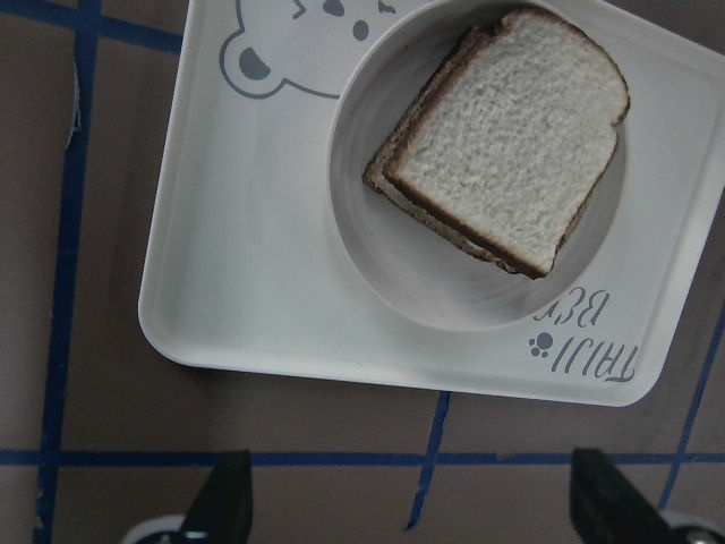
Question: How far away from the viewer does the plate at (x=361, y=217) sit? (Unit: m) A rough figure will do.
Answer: Approximately 0.31 meters

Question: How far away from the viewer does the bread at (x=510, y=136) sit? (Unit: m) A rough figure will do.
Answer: Approximately 0.28 meters

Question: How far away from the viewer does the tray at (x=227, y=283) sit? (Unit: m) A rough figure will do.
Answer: Approximately 0.31 meters

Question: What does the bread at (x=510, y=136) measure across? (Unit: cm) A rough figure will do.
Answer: Approximately 11 centimeters

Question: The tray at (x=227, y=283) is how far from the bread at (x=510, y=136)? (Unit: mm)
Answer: Approximately 179 millimeters

